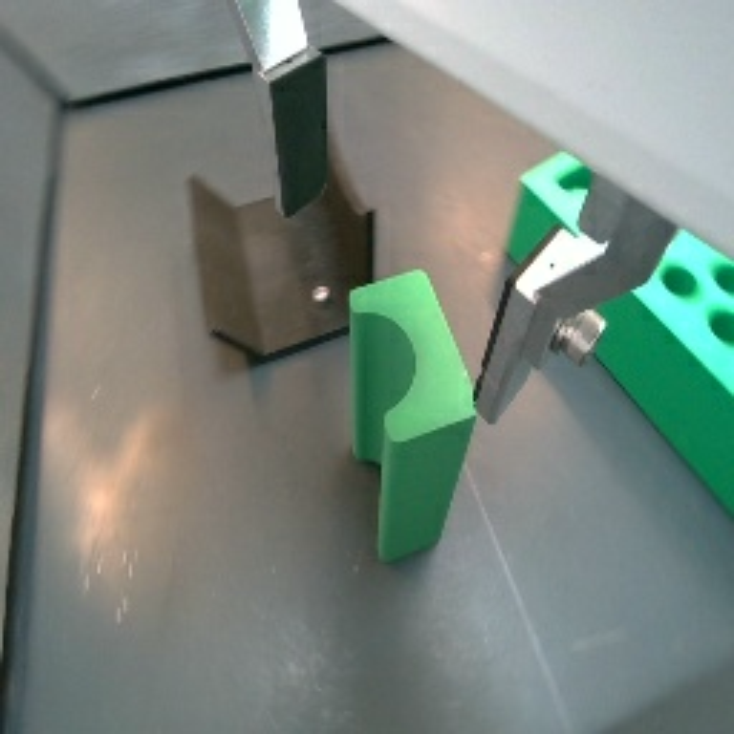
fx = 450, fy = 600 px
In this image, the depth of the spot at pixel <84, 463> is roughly 268 millimeters.
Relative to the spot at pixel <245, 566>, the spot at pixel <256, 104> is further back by 200 millimeters.
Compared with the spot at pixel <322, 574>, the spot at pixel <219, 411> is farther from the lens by 46 millimeters.
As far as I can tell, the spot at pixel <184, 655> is 221 millimeters from the camera.
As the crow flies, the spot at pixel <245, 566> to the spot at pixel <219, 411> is 78 millimeters.
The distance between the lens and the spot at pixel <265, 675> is 217 millimeters.
